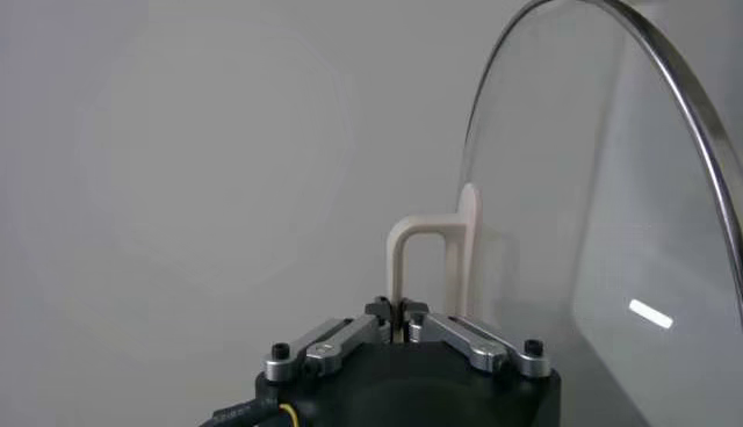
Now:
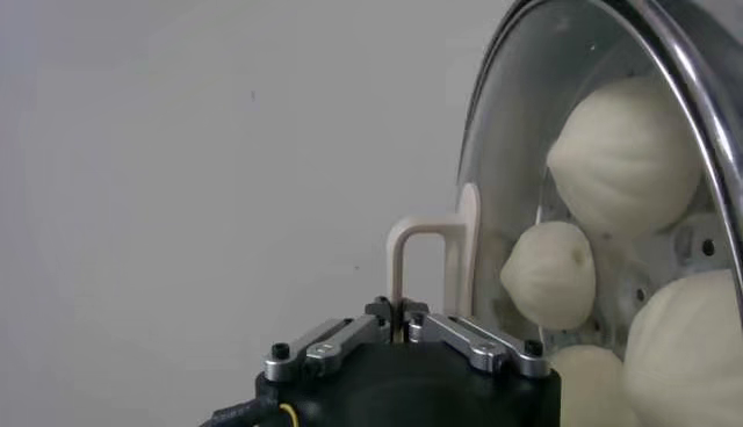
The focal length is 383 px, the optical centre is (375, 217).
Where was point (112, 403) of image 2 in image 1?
[104, 131]
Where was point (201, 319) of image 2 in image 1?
[189, 28]
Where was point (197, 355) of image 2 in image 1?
[188, 73]
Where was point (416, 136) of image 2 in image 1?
out of view
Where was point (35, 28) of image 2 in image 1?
out of view
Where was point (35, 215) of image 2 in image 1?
out of view
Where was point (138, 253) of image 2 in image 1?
out of view
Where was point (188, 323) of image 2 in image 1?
[176, 33]
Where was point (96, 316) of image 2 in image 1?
[75, 26]
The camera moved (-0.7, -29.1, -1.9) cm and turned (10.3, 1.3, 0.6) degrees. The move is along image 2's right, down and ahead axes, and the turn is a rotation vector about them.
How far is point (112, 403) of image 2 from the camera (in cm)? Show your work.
Same point in image 1: (104, 131)
Lens distortion: small
Without the rotation = (104, 131) rotated by (-10.3, -1.3, -0.6) degrees = (97, 203)
Shift in y = 203 - 403 = -200 px
Pixels from centre = 203 - 217 = -14 px
Depth = (focal length · move down - pixels from centre · move ahead) / shift = (383 · (-29.1) - (-14) · (-1.9)) / (-200) = (-11145.3 - 26.6) / (-200) = -11171.9 / (-200) = 55.9 cm
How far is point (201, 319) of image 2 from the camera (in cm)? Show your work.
Same point in image 1: (189, 28)
Lens distortion: small
Without the rotation = (189, 28) rotated by (-10.3, -1.3, -0.6) degrees = (190, 108)
Shift in y = 108 - 319 = -211 px
Pixels from centre = 108 - 217 = -109 px
Depth = (focal length · move down - pixels from centre · move ahead) / shift = (383 · (-29.1) - (-109) · (-1.9)) / (-211) = (-11145.3 - 207.1) / (-211) = -11352.4 / (-211) = 53.8 cm
